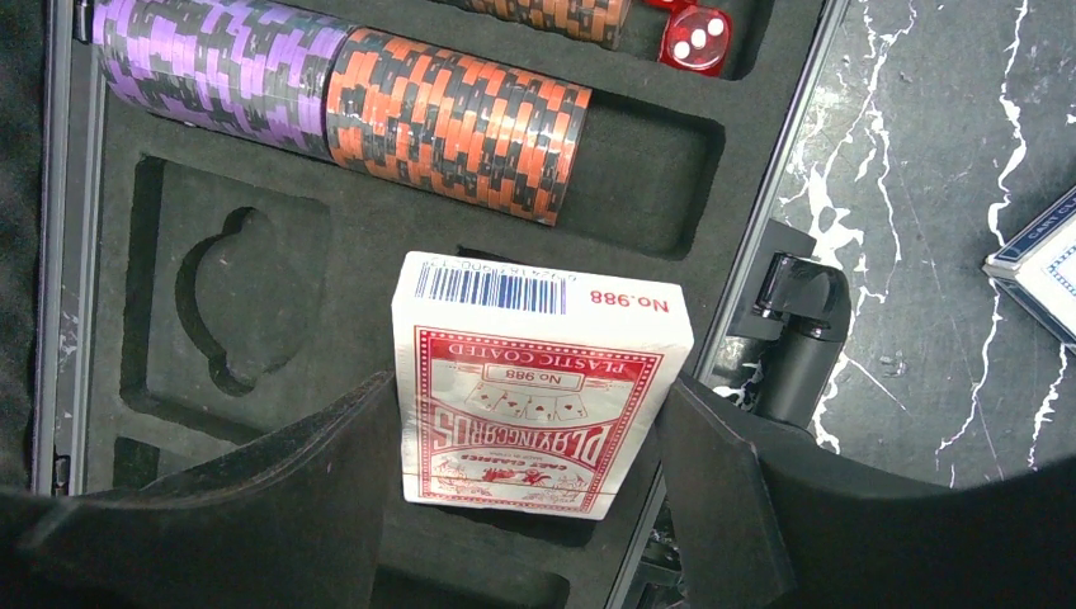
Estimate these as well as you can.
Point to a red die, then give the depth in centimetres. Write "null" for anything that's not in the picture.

<695, 36>, 15.2 centimeters

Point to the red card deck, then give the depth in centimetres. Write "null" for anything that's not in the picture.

<539, 381>, 12.9 centimeters

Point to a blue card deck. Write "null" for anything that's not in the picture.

<1034, 273>

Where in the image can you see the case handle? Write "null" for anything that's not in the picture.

<797, 330>

